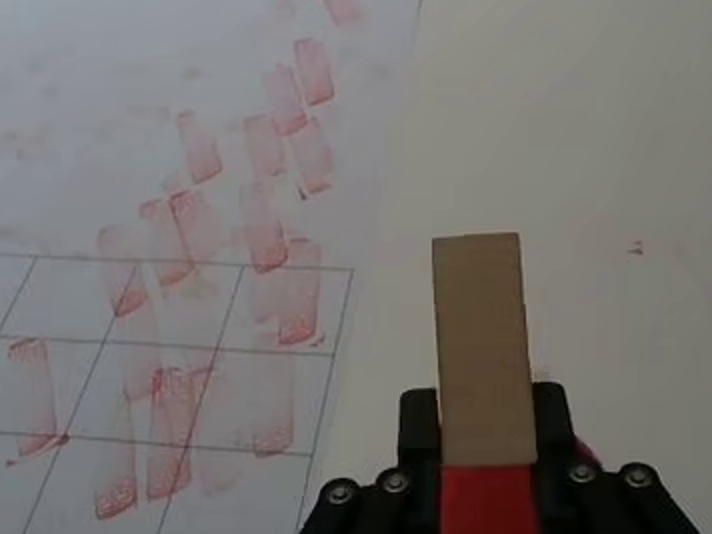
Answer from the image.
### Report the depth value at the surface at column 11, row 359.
313 mm.

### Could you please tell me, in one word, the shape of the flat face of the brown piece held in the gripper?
Rectangular

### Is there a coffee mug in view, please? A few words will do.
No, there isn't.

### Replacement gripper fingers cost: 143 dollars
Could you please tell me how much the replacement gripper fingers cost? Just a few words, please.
143 dollars

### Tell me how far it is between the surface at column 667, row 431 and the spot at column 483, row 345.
130 mm.

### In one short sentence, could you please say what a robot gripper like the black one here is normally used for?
It is normally used for grasping and holding objects.

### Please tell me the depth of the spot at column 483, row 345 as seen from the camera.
160 mm.

